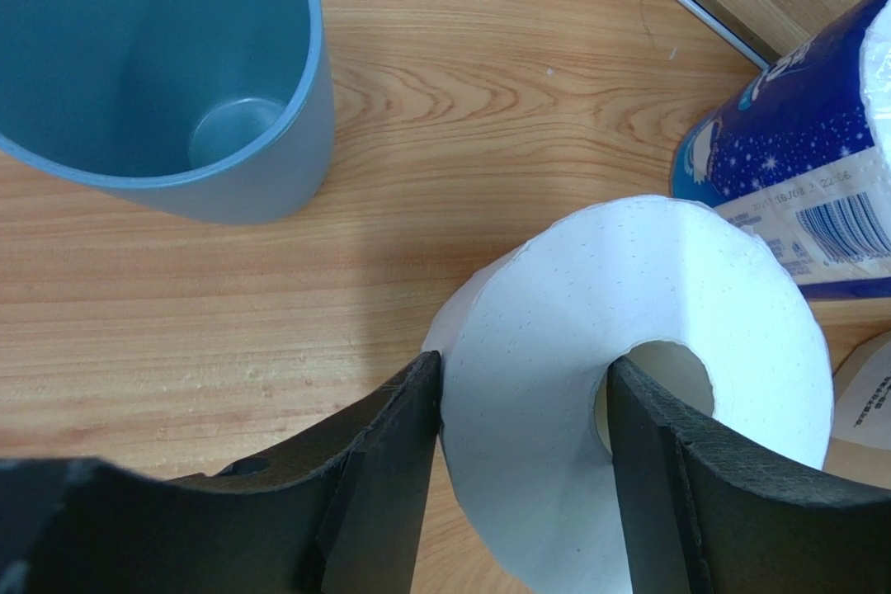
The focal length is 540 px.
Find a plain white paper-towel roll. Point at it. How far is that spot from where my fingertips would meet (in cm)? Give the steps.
Where the fingertips would meet: pixel (523, 370), depth: about 14.9 cm
Plain white paper-towel roll: pixel (585, 298), depth: about 13.4 cm
Ahead = object depth - fingertip depth = 13.4 - 14.9 = -1.5 cm
Right of the fingertips: about 1.5 cm
Down from the fingertips: about -2.0 cm
Straight-line distance = sqrt(ahead^2 + right^2 + down^2) = sqrt((-1.5)^2 + 1.5^2 + (-2.0)^2) = 2.9 cm
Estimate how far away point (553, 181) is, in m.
0.243
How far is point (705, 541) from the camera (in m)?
0.073
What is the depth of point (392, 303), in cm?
22.4
